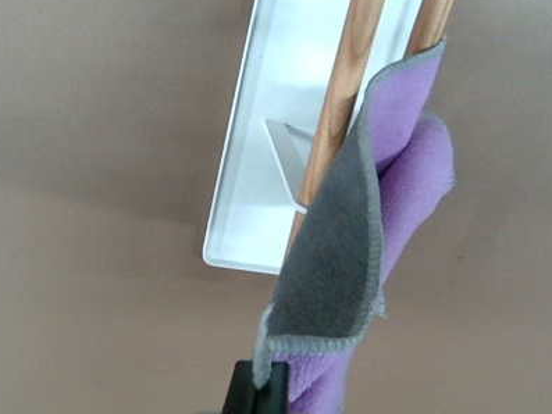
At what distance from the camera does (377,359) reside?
49.9 cm

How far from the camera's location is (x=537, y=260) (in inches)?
18.36

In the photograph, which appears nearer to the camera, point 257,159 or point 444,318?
point 257,159

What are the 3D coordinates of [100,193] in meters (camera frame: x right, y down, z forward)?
(-0.127, -0.010, 0.395)

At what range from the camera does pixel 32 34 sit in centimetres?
34.2

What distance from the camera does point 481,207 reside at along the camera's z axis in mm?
435

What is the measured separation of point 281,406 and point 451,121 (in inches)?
12.39

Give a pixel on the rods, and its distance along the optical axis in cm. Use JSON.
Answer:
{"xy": [351, 63], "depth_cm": 24.1}

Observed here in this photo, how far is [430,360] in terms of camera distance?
1.663 feet

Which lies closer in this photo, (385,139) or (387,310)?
(385,139)

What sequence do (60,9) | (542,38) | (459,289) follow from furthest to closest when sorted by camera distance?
(459,289), (542,38), (60,9)

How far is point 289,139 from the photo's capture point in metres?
0.353

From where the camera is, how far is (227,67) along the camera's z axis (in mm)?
364

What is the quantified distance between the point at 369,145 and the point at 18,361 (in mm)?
394

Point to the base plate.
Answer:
(264,135)

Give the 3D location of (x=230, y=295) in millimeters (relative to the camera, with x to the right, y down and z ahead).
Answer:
(-38, 73, 448)

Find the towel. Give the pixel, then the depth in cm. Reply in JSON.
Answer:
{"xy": [362, 232], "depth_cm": 17.0}

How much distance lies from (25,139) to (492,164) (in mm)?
344

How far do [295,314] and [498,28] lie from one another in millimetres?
300

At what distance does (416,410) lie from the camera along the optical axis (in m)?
0.536
